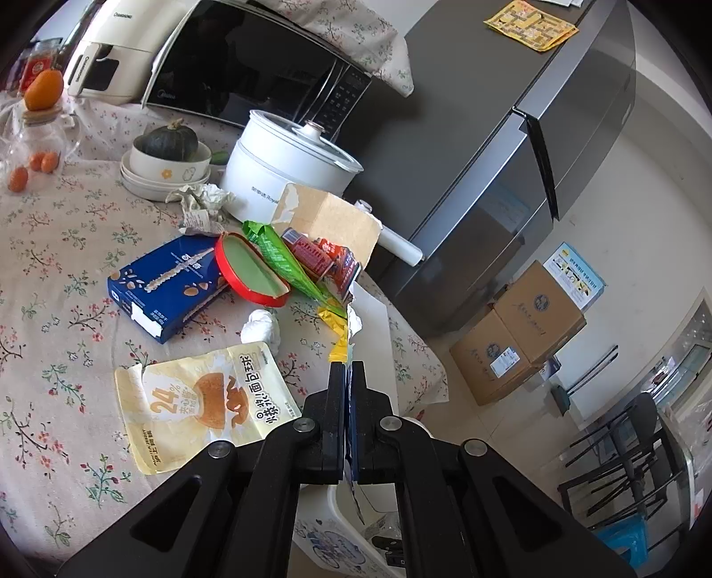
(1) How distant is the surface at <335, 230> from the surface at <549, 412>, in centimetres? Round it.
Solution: They're about 230 centimetres apart.
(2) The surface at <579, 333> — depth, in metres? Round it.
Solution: It's roughly 1.96 metres from the lens.
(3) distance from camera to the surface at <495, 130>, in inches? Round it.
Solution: It's about 19 inches away.
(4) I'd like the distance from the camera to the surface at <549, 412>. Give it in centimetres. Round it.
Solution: Approximately 165 centimetres.
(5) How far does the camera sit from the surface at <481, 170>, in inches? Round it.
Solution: 20 inches or so.
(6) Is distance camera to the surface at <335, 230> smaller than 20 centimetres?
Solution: No
